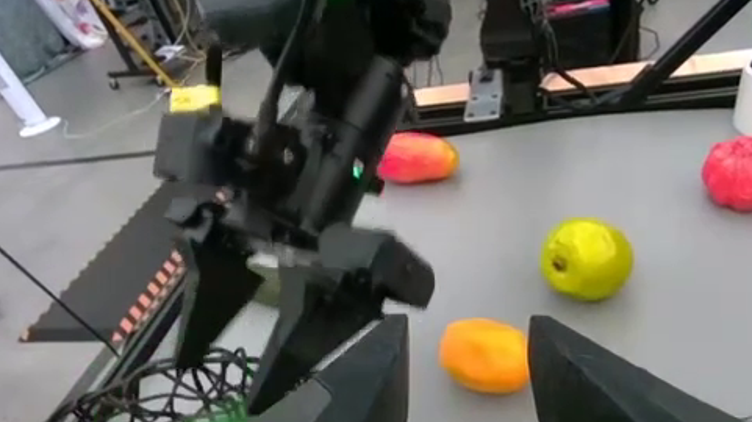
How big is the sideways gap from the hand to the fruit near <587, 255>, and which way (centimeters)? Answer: That's 11.9 cm to the right.
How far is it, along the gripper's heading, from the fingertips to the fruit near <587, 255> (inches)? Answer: About 11.3 in along the axis.
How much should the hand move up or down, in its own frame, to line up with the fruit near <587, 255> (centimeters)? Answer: It's 8.6 cm down in the gripper's frame.
